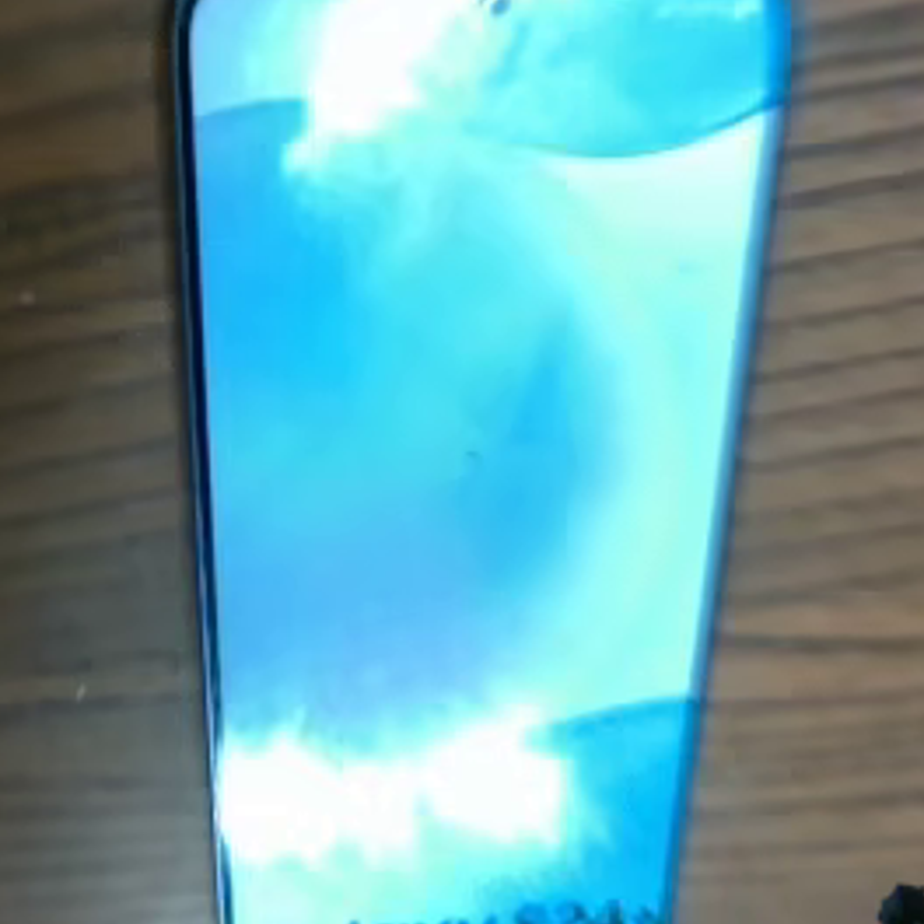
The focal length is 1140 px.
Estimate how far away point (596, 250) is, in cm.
14.3
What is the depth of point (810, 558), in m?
0.176
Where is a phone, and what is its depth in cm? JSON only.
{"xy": [477, 113], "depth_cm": 13.4}
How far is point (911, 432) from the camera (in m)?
0.170
